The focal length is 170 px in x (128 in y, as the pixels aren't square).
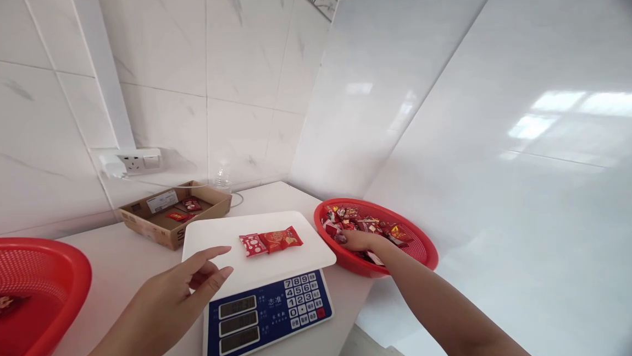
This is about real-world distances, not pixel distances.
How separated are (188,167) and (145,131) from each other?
0.554 ft

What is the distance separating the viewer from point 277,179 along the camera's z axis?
2.945ft

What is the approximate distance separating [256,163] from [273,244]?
483mm

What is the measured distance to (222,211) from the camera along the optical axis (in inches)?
19.58

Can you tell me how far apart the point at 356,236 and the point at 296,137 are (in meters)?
0.640

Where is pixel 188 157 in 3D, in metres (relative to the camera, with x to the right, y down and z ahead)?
(-0.390, -0.082, 0.486)

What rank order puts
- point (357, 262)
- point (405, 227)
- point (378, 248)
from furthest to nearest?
point (405, 227) → point (357, 262) → point (378, 248)

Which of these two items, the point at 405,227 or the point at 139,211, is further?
the point at 405,227

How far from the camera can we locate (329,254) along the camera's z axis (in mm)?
397

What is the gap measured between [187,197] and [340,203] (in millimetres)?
527

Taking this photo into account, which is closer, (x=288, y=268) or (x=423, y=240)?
(x=288, y=268)

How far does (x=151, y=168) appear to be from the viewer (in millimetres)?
402

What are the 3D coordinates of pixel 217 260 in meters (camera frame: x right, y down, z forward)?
(-0.187, 0.205, 0.306)

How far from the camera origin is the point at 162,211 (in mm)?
467

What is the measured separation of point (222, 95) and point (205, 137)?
16.6cm

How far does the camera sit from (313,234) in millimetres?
444

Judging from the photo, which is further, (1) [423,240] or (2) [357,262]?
(1) [423,240]

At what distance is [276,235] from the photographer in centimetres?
39.1

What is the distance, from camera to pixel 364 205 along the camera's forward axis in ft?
2.135

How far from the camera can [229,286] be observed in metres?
0.268

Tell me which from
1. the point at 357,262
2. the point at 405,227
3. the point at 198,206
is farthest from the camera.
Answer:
the point at 405,227

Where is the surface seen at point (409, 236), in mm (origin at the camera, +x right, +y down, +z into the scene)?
(281, 238, 572)

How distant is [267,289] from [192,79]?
0.631m
